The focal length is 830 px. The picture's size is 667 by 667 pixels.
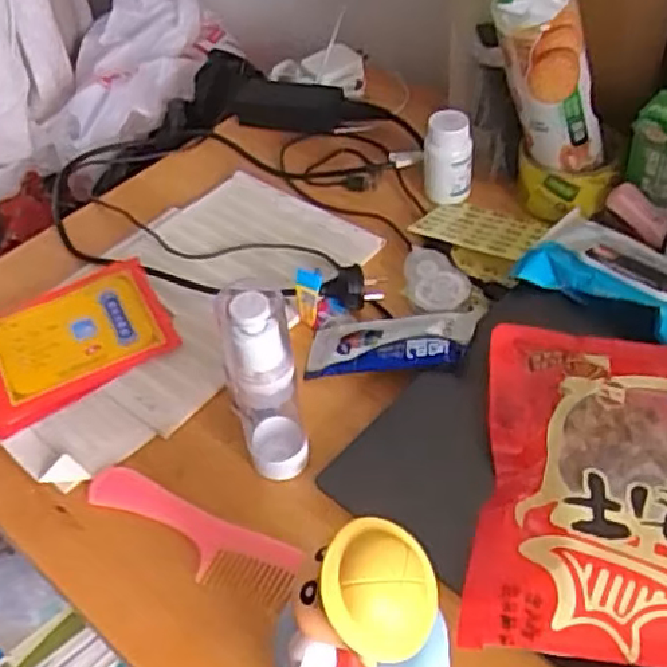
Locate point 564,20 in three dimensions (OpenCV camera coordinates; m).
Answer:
(0.166, -0.224, 0.604)

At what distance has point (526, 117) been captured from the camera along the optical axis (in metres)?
0.67

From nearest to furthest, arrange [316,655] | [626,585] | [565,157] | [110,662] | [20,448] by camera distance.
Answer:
1. [316,655]
2. [626,585]
3. [20,448]
4. [565,157]
5. [110,662]

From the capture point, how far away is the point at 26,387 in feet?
2.06

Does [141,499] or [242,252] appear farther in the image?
[242,252]

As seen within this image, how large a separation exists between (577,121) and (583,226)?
82 millimetres

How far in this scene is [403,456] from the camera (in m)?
0.56

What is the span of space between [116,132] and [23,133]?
0.326 feet

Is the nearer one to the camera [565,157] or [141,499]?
[141,499]

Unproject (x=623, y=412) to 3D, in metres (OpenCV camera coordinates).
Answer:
(0.185, 0.051, 0.527)

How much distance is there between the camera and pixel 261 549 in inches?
20.81

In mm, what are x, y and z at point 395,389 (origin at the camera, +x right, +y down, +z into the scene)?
(45, 41, 600)

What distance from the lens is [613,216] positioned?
27.12 inches

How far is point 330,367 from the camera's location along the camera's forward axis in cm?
62.2

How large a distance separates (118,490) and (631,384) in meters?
0.35

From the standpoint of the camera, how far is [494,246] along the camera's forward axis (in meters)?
0.70

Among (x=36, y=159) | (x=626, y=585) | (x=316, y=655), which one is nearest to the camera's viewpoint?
(x=316, y=655)

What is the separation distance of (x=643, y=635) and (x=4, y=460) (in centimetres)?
43.9

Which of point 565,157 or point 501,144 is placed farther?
point 501,144

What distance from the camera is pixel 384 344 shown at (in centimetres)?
61.2

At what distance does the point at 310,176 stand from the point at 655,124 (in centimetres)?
31.2

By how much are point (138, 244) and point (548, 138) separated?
14.21 inches

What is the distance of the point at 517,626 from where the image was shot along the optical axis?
43.3cm
